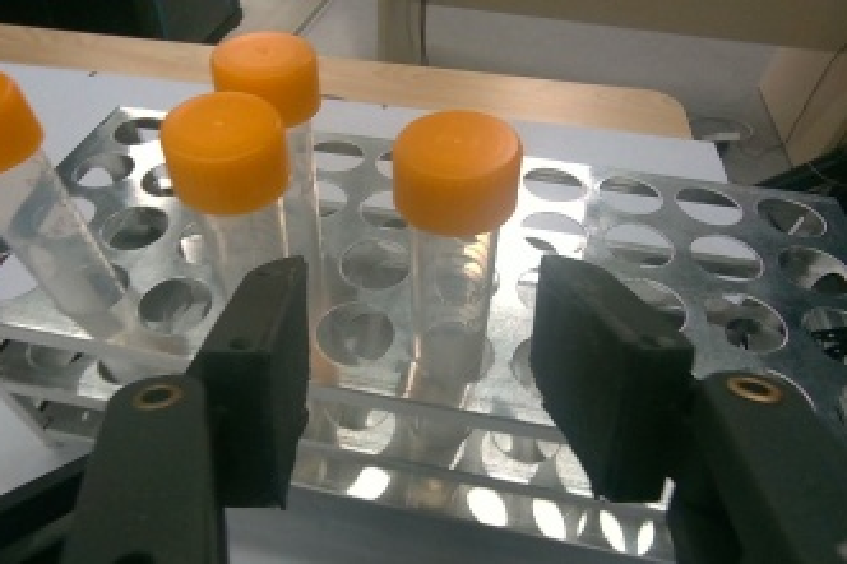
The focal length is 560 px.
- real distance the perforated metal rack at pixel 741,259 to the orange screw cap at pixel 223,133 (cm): 14.3
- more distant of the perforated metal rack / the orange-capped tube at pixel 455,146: perforated metal rack
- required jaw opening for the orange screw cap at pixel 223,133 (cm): 1.9
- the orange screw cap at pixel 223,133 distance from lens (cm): 8.9
